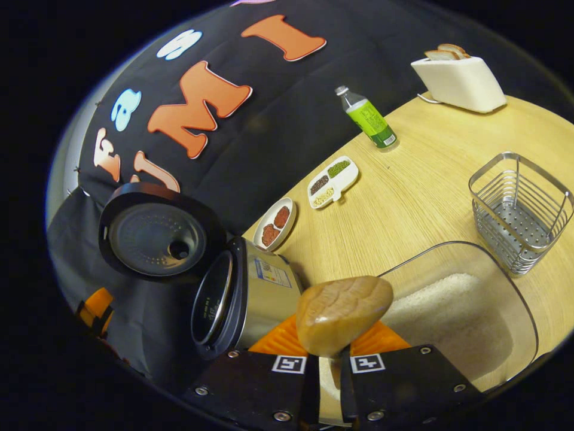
Q: Is the spot at (x=230, y=347) in excess of 400 millimetres from the lens? True or false?
A: False
Q: What's the camera depth reading for the spot at (x=395, y=115) (mm)? Just the number.
A: 456
Q: Which is at less depth: the smooth wooden spoon at (x=341, y=313) or the spot at (x=192, y=181)?
A: smooth wooden spoon at (x=341, y=313)
Q: Next, the distance between the spot at (x=192, y=181) and the smooth wooden spoon at (x=341, y=313). (Unit: mm) Just the number.
A: 792
Q: how far is it the spot at (x=246, y=258) to the spot at (x=171, y=204)
(Unit: mm) Just the number.
A: 152
